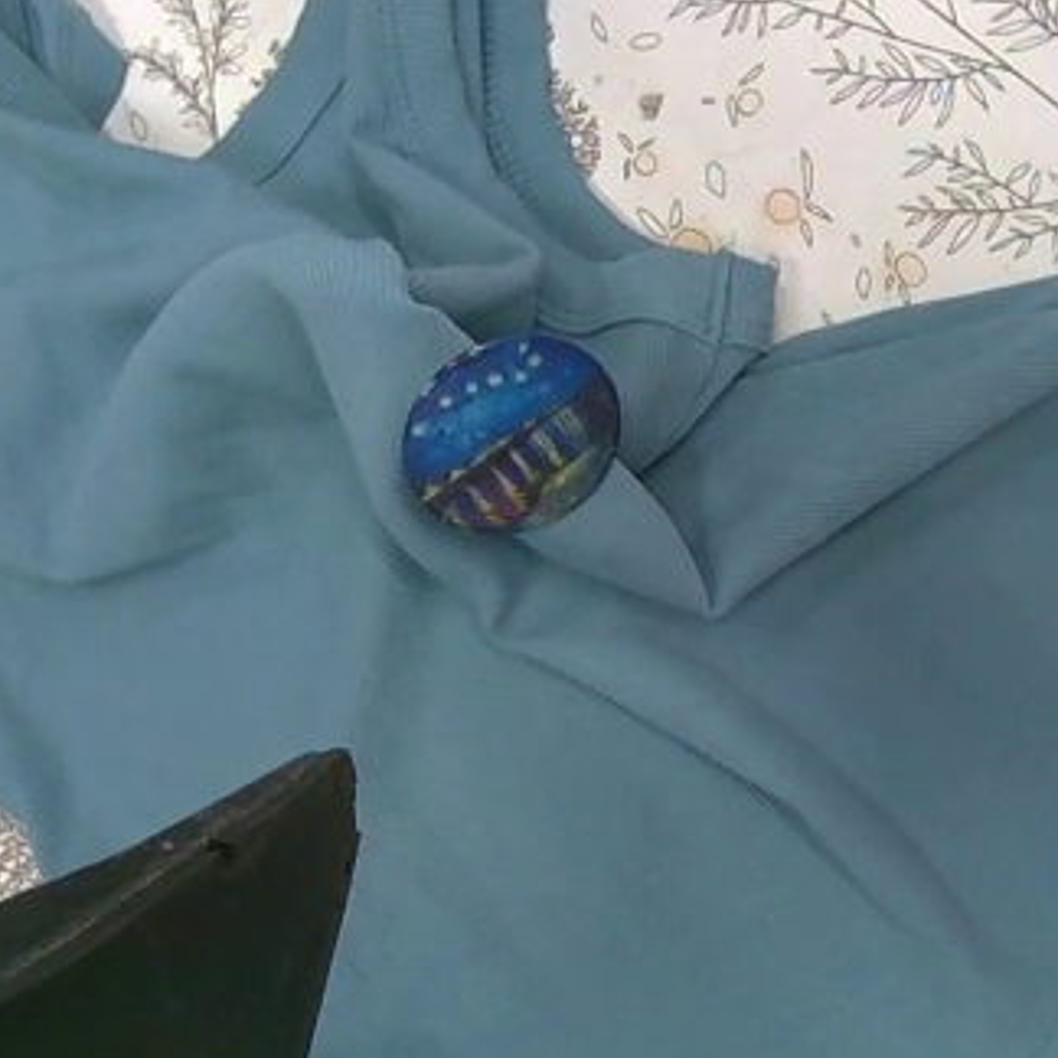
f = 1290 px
What horizontal direction, left or right, takes the small blue disc to the garment at column 710, row 1010 in this picture? Answer: right
If the fingers spread to 0.9 inches, is the small blue disc too wide for them? Yes or no? Answer: yes
Compared with the small blue disc, is the garment at column 710, row 1010 down or up in the picture? Answer: down
